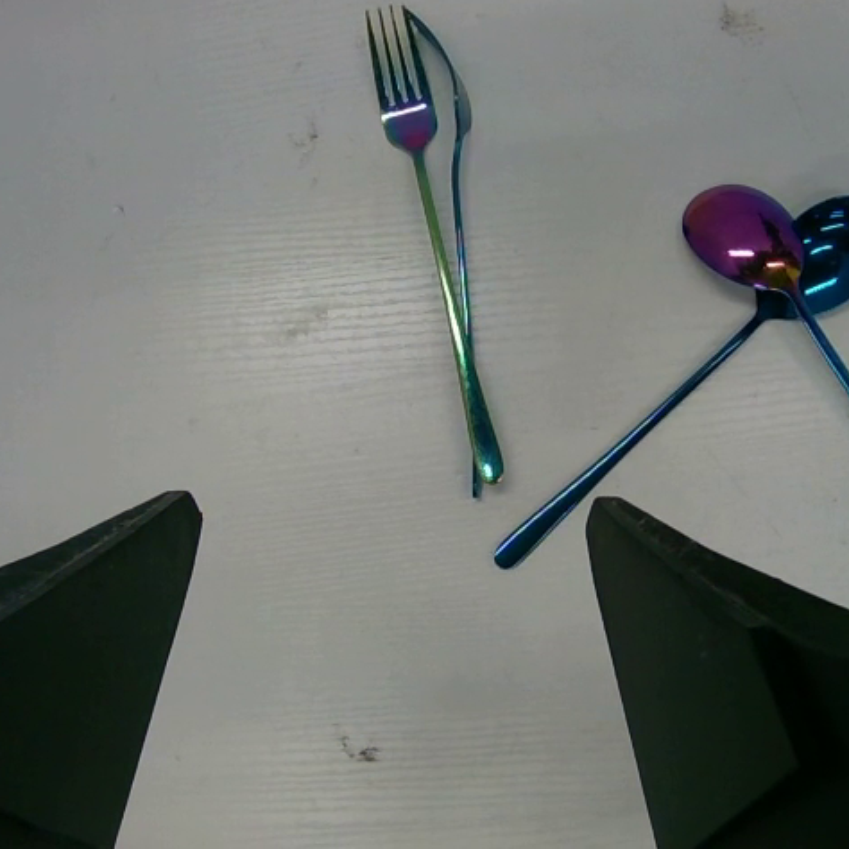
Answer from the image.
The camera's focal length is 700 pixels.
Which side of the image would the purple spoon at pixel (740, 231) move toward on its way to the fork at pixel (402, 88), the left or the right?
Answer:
left
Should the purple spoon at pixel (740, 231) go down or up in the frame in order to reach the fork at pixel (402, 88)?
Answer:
up
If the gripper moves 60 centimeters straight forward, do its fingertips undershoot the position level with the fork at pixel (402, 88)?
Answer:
no
